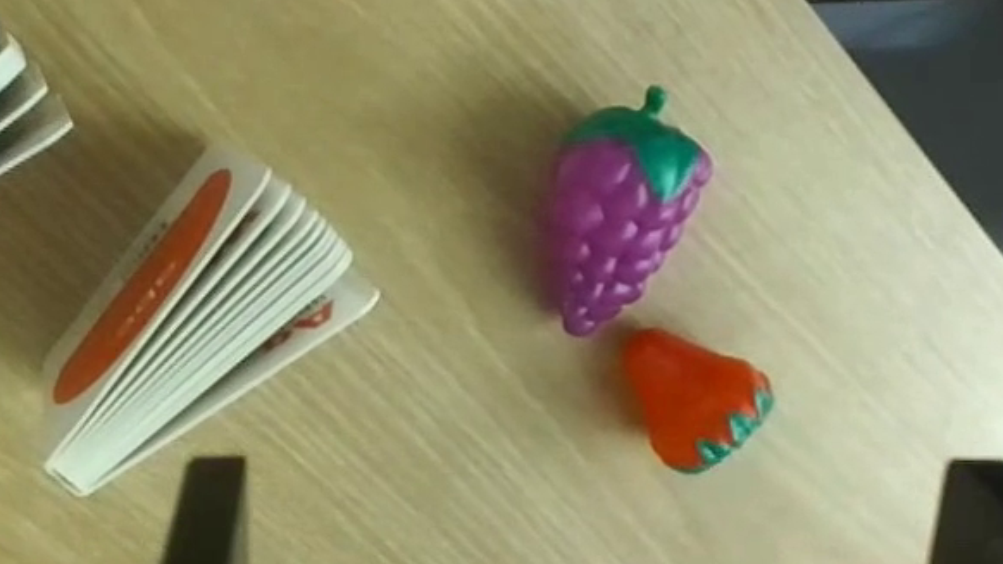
To push the red strawberry at column 690, row 397 aside, should the gripper travel along the left or right part of the frame?
right
Suppose the robot wants the red strawberry at column 690, row 397 to leave its view as fast as possible. Should it rotate the camera right or left?
left
